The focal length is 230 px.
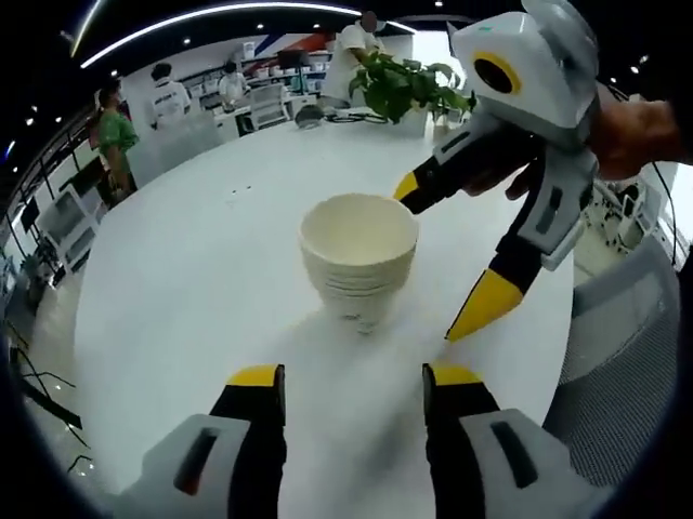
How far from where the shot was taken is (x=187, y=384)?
161 mm

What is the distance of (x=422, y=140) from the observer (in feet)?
2.15

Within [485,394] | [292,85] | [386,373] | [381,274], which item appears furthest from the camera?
[292,85]

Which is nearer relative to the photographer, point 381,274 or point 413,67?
point 381,274

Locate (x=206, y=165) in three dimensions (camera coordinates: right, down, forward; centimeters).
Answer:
(-48.2, -30.7, 59.9)

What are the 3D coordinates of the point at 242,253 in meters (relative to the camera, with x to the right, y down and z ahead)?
(-0.153, -0.007, 0.293)

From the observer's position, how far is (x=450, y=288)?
243 mm

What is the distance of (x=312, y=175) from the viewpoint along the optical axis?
455 millimetres

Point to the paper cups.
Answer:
(360, 260)

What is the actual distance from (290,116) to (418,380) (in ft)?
10.32

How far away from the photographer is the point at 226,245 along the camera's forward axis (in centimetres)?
30.6

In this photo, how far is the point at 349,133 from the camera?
70.1cm

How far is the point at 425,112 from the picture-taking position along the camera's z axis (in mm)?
631

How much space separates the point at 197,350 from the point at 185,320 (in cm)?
4.9

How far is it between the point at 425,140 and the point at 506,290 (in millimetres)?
708

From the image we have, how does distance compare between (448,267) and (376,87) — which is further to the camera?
(376,87)

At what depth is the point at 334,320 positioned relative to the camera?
0.22 metres

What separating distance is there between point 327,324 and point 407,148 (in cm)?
54.7
